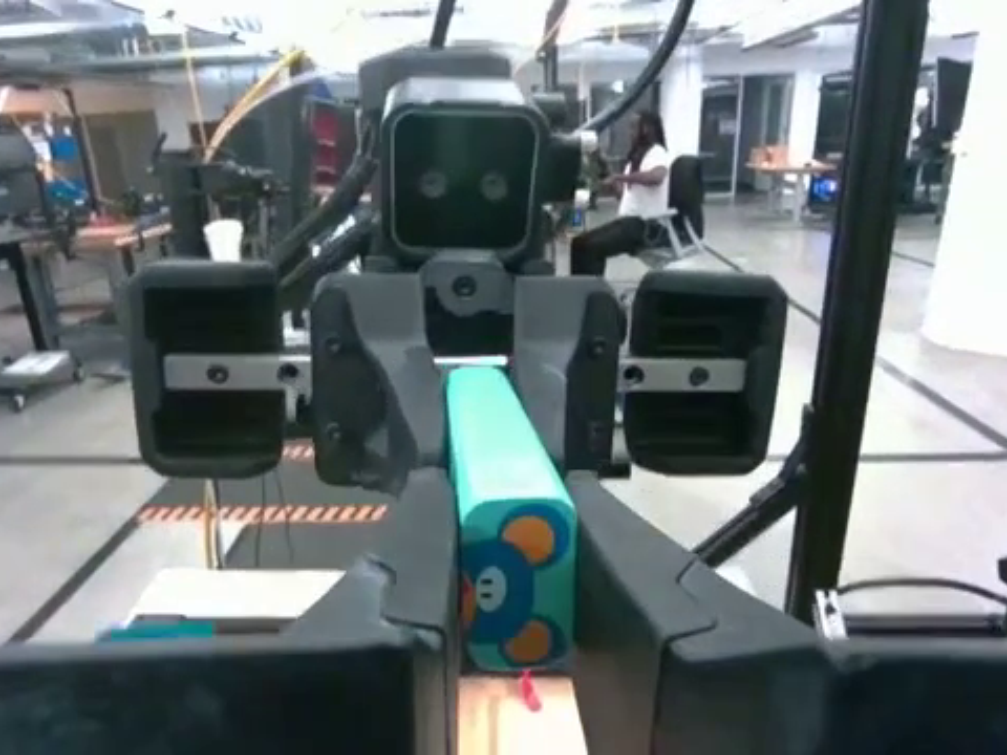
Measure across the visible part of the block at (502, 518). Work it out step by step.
Real size ≈ 1.5 cm
Edges: (458, 522), (575, 512)
Size in pixels = sqrt((575 - 458)^2 + (522 - 512)^2) = 117 px
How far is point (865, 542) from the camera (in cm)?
232.2
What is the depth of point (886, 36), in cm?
49.4
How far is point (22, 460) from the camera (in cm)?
331.8
